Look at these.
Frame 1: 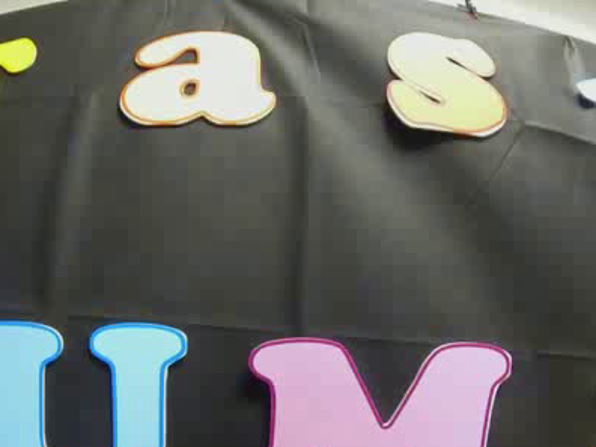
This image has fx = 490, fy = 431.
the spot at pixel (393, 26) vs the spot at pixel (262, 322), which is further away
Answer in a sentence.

Seen from the camera, of the spot at pixel (393, 26) and the spot at pixel (262, 322) the further one is the spot at pixel (393, 26).

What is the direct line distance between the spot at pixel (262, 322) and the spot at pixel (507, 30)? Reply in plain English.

Straight-line distance, the spot at pixel (262, 322) to the spot at pixel (507, 30): 77.8 cm.

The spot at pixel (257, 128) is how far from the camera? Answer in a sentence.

The image puts the spot at pixel (257, 128) at a depth of 69.9 cm.

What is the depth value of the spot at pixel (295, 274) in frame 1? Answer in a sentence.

The z-distance from the camera to the spot at pixel (295, 274) in frame 1 is 61.5 cm.

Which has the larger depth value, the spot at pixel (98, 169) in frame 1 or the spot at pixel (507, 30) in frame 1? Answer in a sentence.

Of the spot at pixel (98, 169) in frame 1 and the spot at pixel (507, 30) in frame 1, the one sitting further away is the spot at pixel (507, 30) in frame 1.

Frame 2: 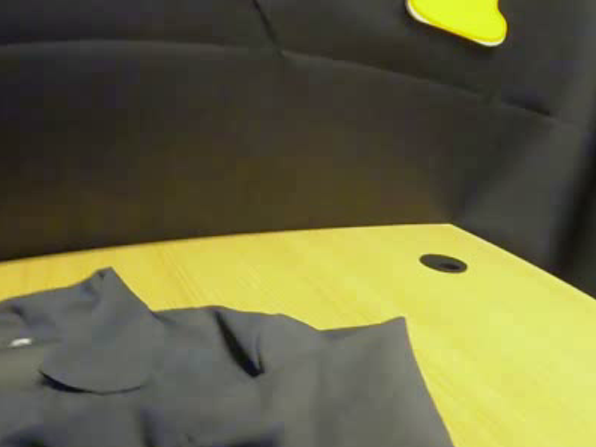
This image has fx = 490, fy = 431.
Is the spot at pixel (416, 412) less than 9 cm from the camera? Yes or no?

no

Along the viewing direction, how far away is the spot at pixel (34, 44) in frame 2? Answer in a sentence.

The spot at pixel (34, 44) in frame 2 has a depth from the camera of 34.1 cm.

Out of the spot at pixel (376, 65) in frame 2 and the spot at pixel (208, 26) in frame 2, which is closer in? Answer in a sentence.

For the spot at pixel (376, 65) in frame 2 versus the spot at pixel (208, 26) in frame 2, closer to the camera is the spot at pixel (208, 26) in frame 2.

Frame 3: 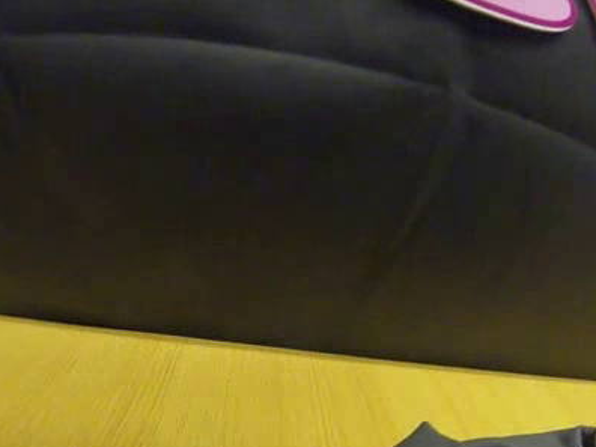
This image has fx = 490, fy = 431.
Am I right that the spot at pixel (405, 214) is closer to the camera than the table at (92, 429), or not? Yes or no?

no

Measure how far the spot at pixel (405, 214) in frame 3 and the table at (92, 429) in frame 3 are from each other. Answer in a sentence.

The Euclidean distance from the spot at pixel (405, 214) in frame 3 to the table at (92, 429) in frame 3 measures 27.1 cm.

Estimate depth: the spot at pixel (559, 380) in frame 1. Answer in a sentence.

Seen from the camera, the spot at pixel (559, 380) in frame 1 lies at a depth of 57.1 cm.

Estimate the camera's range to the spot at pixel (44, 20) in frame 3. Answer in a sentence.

Seen from the camera, the spot at pixel (44, 20) in frame 3 lies at a depth of 25.7 cm.

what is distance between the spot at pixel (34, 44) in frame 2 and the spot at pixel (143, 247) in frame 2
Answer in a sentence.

A straight line from the spot at pixel (34, 44) in frame 2 to the spot at pixel (143, 247) in frame 2 would be 26.3 cm long.

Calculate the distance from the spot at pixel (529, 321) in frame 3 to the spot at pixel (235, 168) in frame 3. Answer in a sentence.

The straight-line distance between the spot at pixel (529, 321) in frame 3 and the spot at pixel (235, 168) in frame 3 is 29.2 cm.

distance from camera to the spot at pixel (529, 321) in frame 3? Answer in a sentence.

The camera depth at the spot at pixel (529, 321) in frame 3 is 39.5 cm.

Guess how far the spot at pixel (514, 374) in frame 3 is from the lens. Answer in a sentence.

From where the picture was taken, the spot at pixel (514, 374) in frame 3 is about 42.5 cm away.

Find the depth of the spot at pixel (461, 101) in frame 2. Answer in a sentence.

The depth of the spot at pixel (461, 101) in frame 2 is 52.2 cm.

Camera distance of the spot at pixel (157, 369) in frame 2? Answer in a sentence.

The distance between the lens and the spot at pixel (157, 369) in frame 2 is 25.9 cm.

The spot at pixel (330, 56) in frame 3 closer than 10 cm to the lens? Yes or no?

no

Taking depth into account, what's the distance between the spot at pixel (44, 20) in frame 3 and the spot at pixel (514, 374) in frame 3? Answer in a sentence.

From the spot at pixel (44, 20) in frame 3 to the spot at pixel (514, 374) in frame 3 it is 51.3 cm.

